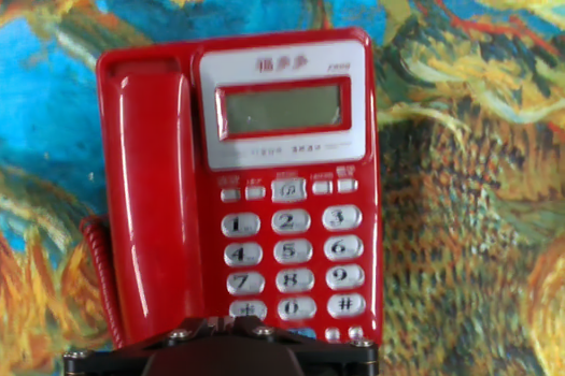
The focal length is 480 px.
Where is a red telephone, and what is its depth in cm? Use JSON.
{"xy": [238, 114], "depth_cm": 28.0}
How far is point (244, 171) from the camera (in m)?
0.286
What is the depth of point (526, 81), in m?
0.329
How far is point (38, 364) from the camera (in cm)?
33.7
